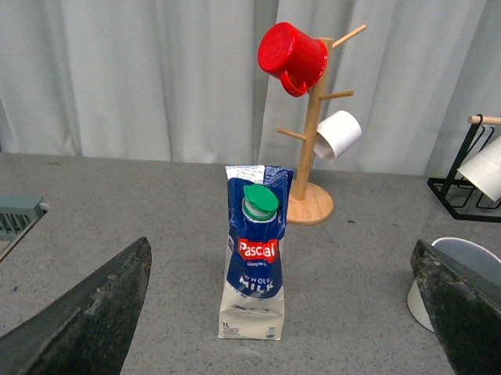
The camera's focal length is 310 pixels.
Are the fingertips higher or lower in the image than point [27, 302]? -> higher
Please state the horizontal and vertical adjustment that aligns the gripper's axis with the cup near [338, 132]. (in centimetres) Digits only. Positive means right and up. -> 13.5, -10.4
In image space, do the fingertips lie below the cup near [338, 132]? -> yes
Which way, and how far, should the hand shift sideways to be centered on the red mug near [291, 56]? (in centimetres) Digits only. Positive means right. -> 4.1
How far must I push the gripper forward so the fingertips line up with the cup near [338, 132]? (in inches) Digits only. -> 16.3
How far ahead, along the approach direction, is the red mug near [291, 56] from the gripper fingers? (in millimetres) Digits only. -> 338
